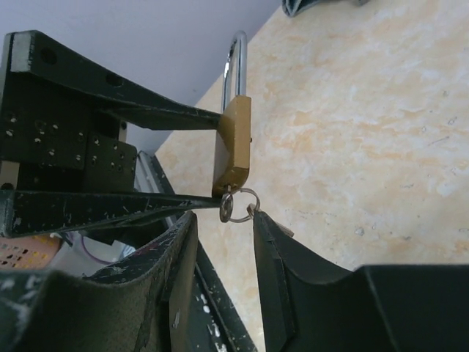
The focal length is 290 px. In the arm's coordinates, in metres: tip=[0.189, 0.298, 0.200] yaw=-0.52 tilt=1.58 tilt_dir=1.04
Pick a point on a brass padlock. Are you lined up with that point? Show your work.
Brass padlock: pixel (233, 131)
Spot straight below the gripper: (353, 306)
Offset right in the image ≈ 0.017 m, ignoring height (the point only appears left of the landing spot because of the viewpoint)
Offset up in the image ≈ 0.039 m
Image right, in the arm's axes = (cos(yaw), sin(yaw)) = (cos(-0.52), sin(-0.52)) = (0.868, -0.497)
Image up, in the arm's axes = (-sin(yaw), cos(yaw)) = (0.497, 0.868)
Move = offset right × image right + offset up × image up = 0.017 × (0.868, -0.497) + 0.039 × (0.497, 0.868) = (0.034, 0.025) m
Goal = tip + move = (0.189, 0.298) + (0.034, 0.025) = (0.223, 0.323) m
Length of the move = √(0.034² + 0.025²) = 0.042 m
Lined up (within 0.02 m)? 0.042 ≥ 0.02, so no
